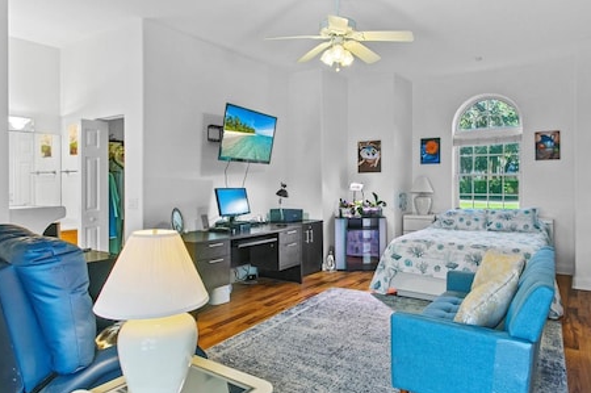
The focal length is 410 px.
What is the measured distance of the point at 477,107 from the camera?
6035 mm

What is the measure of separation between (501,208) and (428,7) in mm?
3411

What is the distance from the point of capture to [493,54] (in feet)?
16.3

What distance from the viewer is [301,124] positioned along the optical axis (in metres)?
5.96

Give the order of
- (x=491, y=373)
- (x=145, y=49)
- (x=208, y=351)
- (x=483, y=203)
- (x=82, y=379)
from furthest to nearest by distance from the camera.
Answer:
1. (x=483, y=203)
2. (x=145, y=49)
3. (x=208, y=351)
4. (x=491, y=373)
5. (x=82, y=379)

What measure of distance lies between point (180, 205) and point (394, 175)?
3120mm

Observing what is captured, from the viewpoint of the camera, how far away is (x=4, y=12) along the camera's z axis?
2.42 m

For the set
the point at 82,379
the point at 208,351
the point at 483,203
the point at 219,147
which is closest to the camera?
the point at 82,379

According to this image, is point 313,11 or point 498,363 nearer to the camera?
point 498,363

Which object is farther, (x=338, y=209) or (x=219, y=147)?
(x=338, y=209)

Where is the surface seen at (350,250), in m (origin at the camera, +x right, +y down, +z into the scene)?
(0.80, 0.77, 5.89)

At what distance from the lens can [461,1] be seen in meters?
3.50

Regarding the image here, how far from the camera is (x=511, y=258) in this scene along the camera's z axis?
2539 mm

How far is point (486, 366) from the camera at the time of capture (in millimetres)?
1909

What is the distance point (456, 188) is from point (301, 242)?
105 inches

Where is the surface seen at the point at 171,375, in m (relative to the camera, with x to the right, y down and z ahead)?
(-0.40, 0.59, 1.38)

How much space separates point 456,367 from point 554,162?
4.54 metres

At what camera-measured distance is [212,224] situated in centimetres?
486

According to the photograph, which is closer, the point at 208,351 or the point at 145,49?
the point at 208,351

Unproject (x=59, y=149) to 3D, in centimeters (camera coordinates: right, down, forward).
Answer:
(-272, -55, 486)

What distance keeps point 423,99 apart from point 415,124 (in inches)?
16.2

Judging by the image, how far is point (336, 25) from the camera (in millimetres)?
2936

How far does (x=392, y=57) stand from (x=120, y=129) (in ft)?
11.5
